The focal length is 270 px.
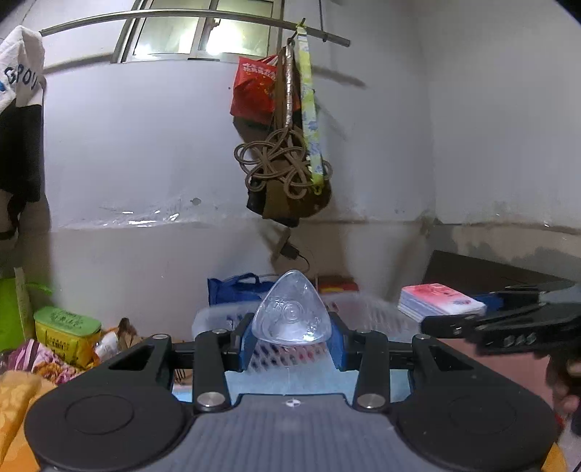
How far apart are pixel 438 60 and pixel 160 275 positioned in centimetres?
186.4

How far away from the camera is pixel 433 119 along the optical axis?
1.26 m

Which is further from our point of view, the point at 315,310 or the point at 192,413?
the point at 315,310

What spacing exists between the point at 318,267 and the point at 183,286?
0.56 metres

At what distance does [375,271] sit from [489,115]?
99.9cm

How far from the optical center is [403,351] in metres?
0.10

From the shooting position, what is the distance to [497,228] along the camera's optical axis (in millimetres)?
967

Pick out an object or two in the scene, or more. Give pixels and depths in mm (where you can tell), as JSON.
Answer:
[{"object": "blue bag", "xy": [236, 287], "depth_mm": 973}, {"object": "clear plastic bottle", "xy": [291, 312]}, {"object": "tissue pack", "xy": [439, 301]}, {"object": "dark cabinet", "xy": [483, 272], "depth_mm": 1001}, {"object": "clear plastic basket", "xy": [370, 309]}]

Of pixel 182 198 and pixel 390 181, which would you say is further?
pixel 390 181

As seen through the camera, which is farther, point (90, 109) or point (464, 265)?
point (464, 265)

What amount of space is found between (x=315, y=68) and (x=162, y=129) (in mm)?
714

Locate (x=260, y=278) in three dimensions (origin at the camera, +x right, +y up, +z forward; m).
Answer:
(-0.118, -0.079, 1.065)

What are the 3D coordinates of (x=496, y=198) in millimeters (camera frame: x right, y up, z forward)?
(947, 276, 957)

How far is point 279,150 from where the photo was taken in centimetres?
79.0

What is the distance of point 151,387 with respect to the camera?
6.0cm

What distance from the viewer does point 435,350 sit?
8.9cm

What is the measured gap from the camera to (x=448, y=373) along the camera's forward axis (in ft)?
0.22

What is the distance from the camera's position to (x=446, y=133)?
46.82 inches
